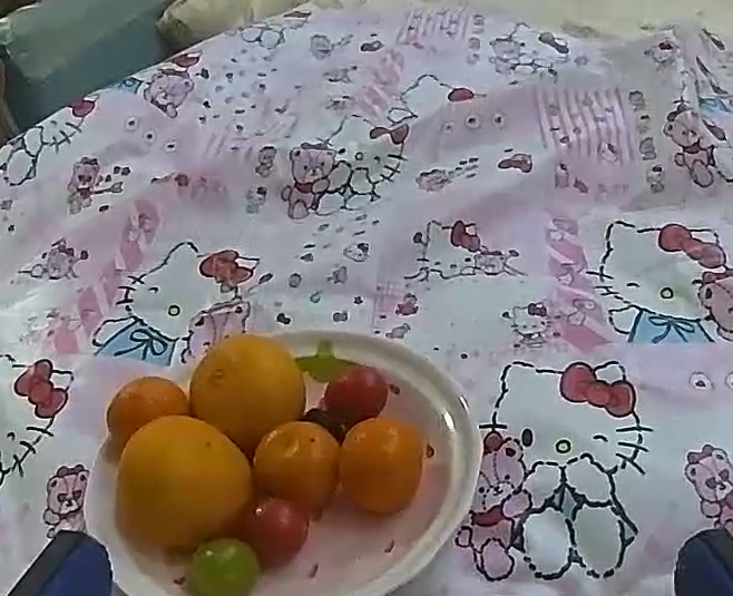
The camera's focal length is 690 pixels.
the surface at column 382, row 16 observed depth (centimetres)	84.4
foreground pick, the surface at column 394, row 501 vs the surface at column 126, row 244	surface at column 394, row 501
sensor-to-surface at column 107, row 84 distance (centimetres)	70.0
the surface at column 11, row 267 z distance from camera (centimetres)	50.8
farther from viewpoint the surface at column 26, row 18 vs the surface at column 116, row 18	surface at column 116, row 18
range the surface at column 107, row 84 to the surface at column 394, row 501 (centimetres)	59.7
the surface at column 382, row 16 distance from the surface at column 126, row 244 (centimetres)	50.4
direct distance the surface at column 11, row 267–the surface at column 26, row 18 (centimetres)	26.2
